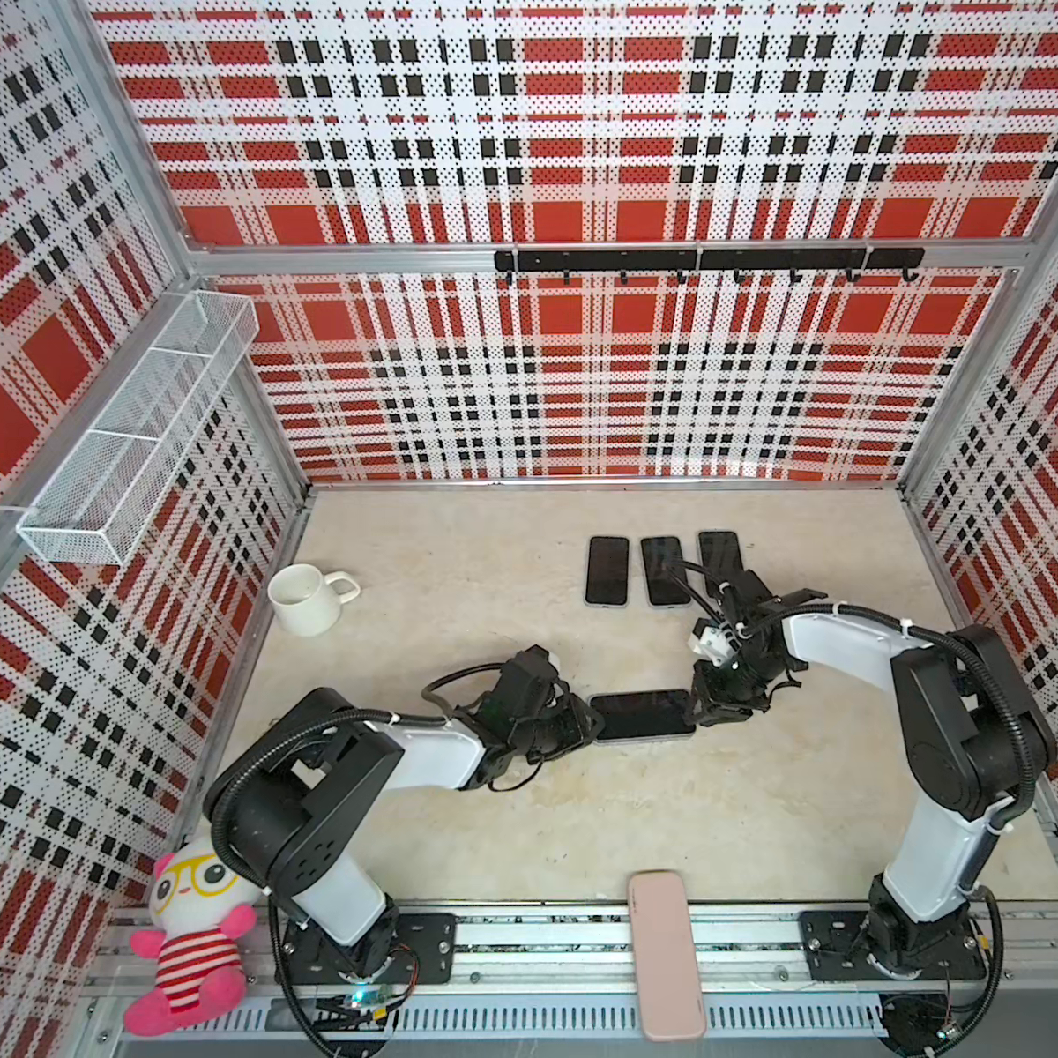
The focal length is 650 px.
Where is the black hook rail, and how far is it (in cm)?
(852, 261), 89.8 cm
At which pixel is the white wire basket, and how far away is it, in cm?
(93, 502), 69.7 cm
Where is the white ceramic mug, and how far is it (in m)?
(305, 600), 0.974 m
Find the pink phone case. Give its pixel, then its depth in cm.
(670, 1002), 68.9 cm
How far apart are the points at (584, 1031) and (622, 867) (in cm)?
17.3
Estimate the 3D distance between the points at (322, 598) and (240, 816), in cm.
55.9
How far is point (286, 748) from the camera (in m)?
0.487
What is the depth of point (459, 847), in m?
0.829
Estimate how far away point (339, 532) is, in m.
1.180
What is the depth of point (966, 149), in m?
0.821
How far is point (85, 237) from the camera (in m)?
0.746
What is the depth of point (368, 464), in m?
1.247
